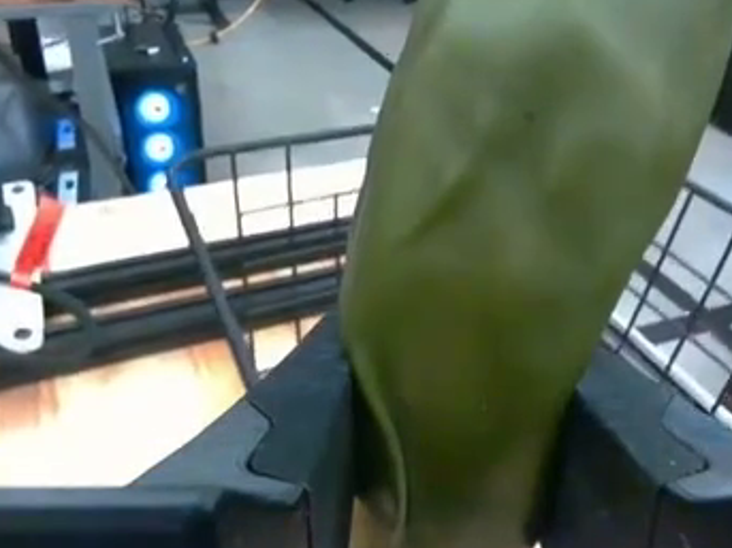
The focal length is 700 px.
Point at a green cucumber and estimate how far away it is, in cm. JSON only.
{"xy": [553, 82], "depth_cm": 6.5}
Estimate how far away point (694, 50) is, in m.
0.07
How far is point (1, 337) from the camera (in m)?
0.35
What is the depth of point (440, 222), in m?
0.07
